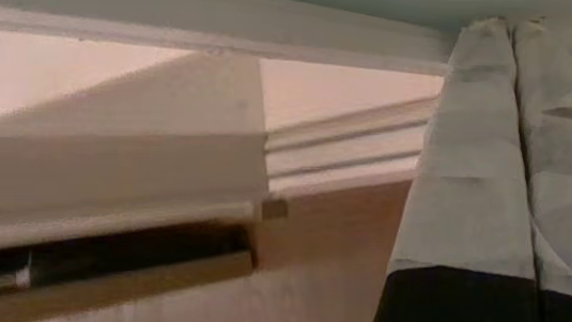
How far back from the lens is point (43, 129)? 906 millimeters
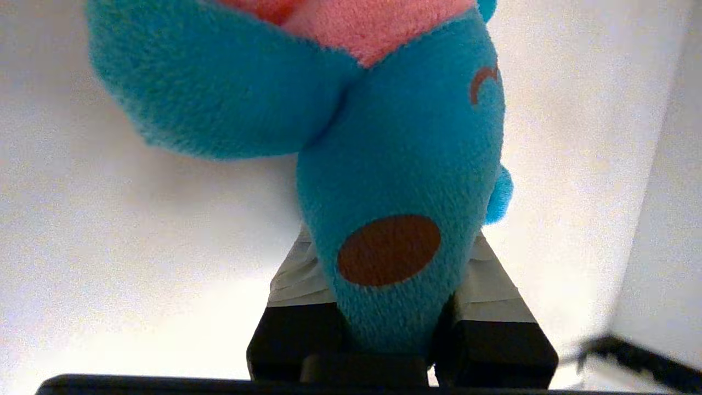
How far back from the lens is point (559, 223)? 355 millimeters
